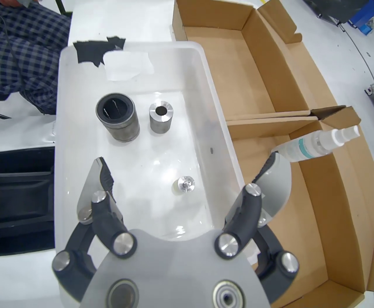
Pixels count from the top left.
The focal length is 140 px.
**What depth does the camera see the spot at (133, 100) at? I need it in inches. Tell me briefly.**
The spot at (133, 100) has a depth from the camera of 10.8 in.

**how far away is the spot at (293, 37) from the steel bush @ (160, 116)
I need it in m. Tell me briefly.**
The straight-line distance between the steel bush @ (160, 116) and the spot at (293, 37) is 0.553 m.

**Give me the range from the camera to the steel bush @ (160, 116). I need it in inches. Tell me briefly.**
From the viewpoint of this photo, the steel bush @ (160, 116) is 8.6 in away.

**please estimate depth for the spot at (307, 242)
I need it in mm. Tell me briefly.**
The distance from the camera to the spot at (307, 242) is 245 mm.

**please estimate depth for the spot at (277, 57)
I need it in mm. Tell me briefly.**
Seen from the camera, the spot at (277, 57) lies at a depth of 294 mm.

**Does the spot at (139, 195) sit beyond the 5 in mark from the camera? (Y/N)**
Y

